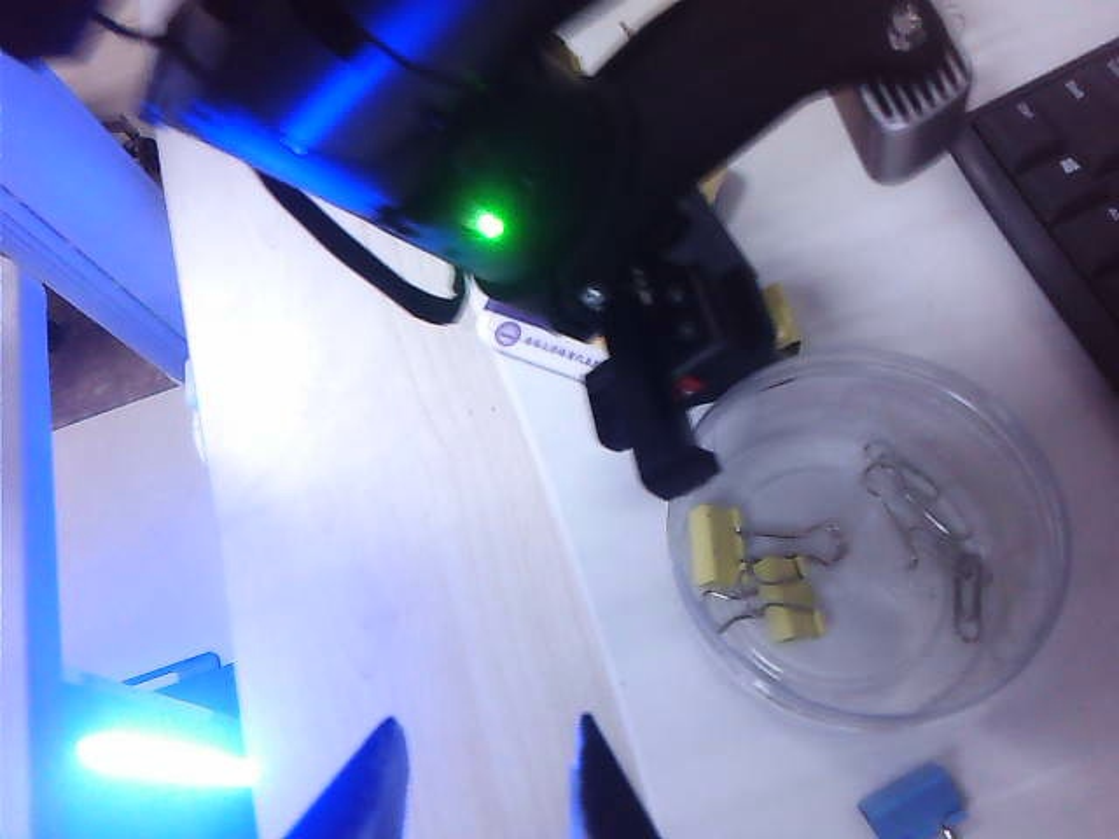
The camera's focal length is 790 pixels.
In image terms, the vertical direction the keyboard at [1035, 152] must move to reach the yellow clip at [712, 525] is down.
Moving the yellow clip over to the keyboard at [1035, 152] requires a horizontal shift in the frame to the right.
